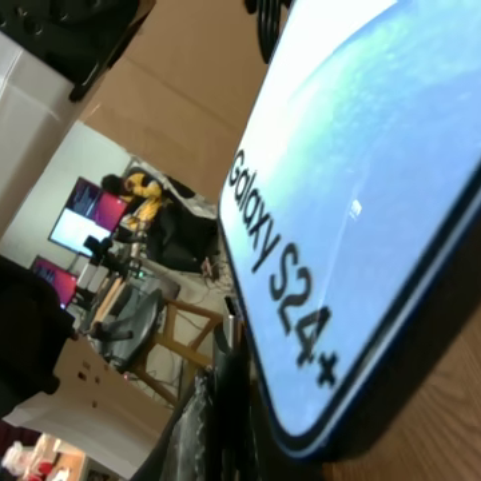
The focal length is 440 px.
Prompt: Counting sideways only, which of the dark connector at (x=226, y=409) or the phone at (x=381, y=201) sits farther from the left side of the frame?
Response: the phone

Prompt: Suppose you tipped the photo onto its side so its top edge faced right. Which of the phone at (x=381, y=201) or the dark connector at (x=226, y=409) would sit nearer the right edge?
Response: the phone

Prompt: Where should a robot be, left or right of the phone at (x=381, y=201), to push it away from the side edge of the picture it's nearest?
Response: right

Prompt: If a depth cutoff kept only the closer of the dark connector at (x=226, y=409) and the phone at (x=381, y=201), would the dark connector at (x=226, y=409) be cut out?
Response: yes

Prompt: If this image loads line by line from the bottom up, which of the dark connector at (x=226, y=409) or the phone at (x=381, y=201) appears on screen first?
Response: the dark connector

Prompt: If depth is the z coordinate along the optical axis, pointing away from the lens, is the depth of the dark connector at (x=226, y=409) lower than that of the phone at (x=381, y=201)?
Response: no

